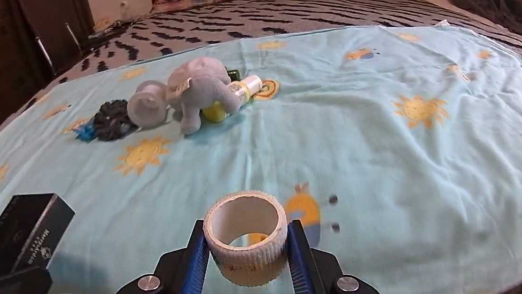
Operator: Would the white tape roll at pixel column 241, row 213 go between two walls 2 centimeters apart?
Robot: no
